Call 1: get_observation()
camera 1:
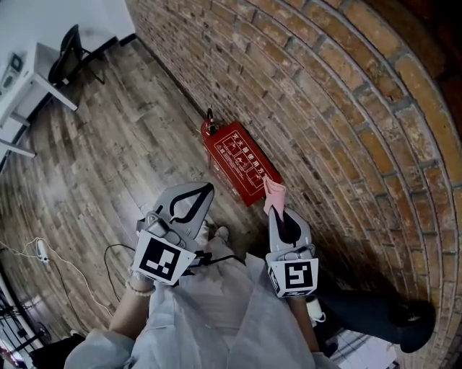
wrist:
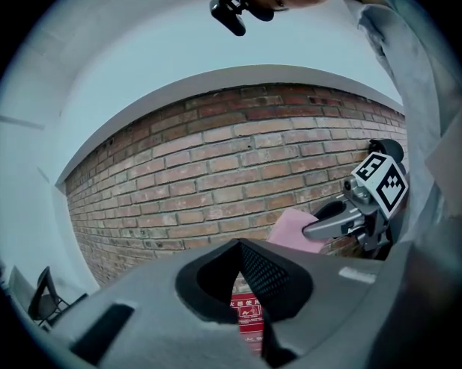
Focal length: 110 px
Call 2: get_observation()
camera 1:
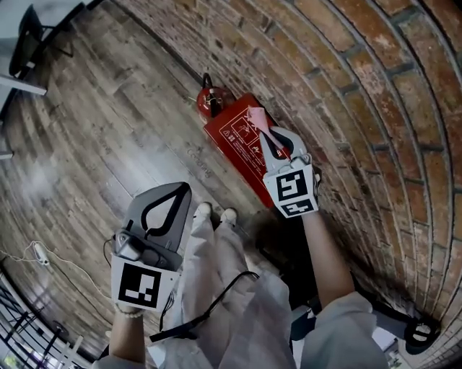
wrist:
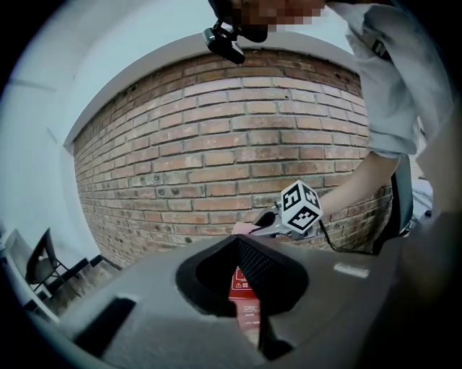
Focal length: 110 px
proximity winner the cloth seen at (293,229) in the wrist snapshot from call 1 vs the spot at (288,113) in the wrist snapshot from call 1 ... cloth seen at (293,229) in the wrist snapshot from call 1
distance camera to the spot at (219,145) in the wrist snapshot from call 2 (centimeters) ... 38.0
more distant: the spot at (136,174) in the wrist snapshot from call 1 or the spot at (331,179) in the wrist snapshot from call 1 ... spot at (136,174) in the wrist snapshot from call 1
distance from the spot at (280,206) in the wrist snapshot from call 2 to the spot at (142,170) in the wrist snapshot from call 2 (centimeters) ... 57.6
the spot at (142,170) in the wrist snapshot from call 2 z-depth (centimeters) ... 41.8
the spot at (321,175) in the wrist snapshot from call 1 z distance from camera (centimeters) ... 38.5
